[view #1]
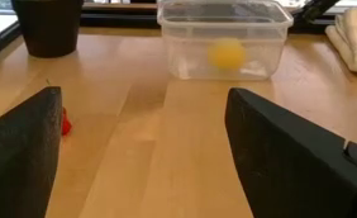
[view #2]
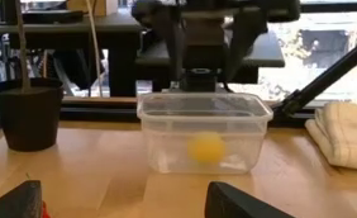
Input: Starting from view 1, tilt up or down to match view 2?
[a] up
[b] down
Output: [a] up
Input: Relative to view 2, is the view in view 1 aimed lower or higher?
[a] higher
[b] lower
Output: [b] lower
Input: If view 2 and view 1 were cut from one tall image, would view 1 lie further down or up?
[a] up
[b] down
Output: [b] down
